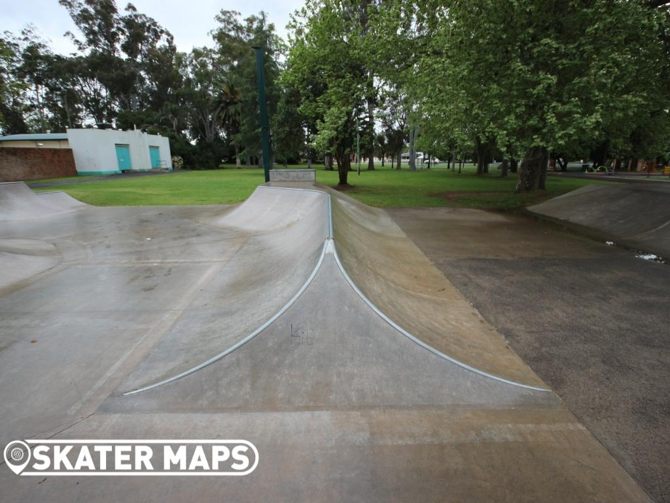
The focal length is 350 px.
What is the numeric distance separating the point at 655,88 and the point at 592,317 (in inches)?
434

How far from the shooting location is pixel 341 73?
19406mm

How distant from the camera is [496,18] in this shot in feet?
34.3

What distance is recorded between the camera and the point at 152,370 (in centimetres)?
340

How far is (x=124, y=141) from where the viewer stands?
39219 mm

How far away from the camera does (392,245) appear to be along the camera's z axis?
328 inches

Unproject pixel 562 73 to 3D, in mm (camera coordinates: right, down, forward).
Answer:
(7077, -5529, 11039)

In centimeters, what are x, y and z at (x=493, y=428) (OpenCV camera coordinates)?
(120, 134, 269)

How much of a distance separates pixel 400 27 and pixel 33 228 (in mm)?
15460

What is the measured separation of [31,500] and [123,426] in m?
0.65

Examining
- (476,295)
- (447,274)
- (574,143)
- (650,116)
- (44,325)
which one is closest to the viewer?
(44,325)

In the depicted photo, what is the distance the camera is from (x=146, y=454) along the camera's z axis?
8.11ft

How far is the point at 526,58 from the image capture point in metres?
10.7

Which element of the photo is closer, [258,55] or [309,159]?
[258,55]

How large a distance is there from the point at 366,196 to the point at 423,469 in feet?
58.7

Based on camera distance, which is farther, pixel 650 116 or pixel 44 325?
pixel 650 116

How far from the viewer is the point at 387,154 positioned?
78.6 metres

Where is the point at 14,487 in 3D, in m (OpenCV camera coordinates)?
(-2.02, 1.49, 2.24)

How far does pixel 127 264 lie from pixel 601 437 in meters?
7.51

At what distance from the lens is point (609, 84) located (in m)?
8.91

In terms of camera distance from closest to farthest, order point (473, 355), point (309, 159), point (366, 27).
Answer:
point (473, 355) → point (366, 27) → point (309, 159)

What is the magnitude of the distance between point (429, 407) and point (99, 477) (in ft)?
7.83

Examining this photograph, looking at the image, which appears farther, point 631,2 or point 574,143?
point 574,143
